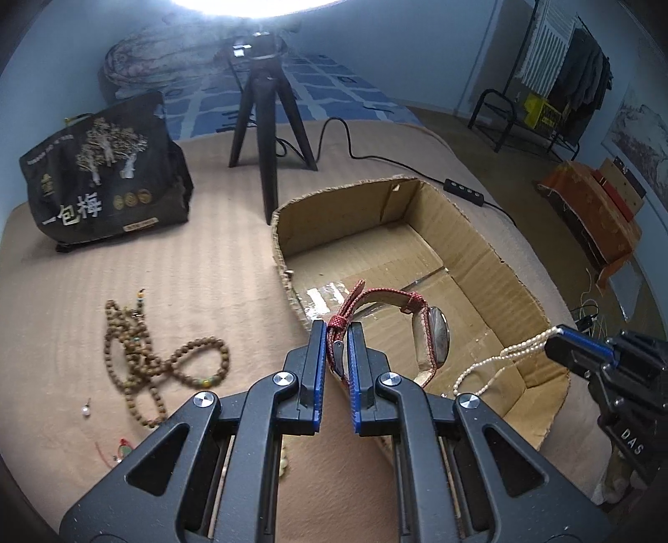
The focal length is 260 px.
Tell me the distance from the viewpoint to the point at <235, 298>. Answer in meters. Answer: About 0.216 m
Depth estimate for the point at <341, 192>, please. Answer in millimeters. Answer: About 219 mm
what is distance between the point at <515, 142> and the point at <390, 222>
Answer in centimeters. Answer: About 219.2 cm
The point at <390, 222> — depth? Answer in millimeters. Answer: About 285 mm
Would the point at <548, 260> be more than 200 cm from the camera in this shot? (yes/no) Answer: No
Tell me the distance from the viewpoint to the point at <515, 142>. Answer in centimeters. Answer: About 159.2 cm
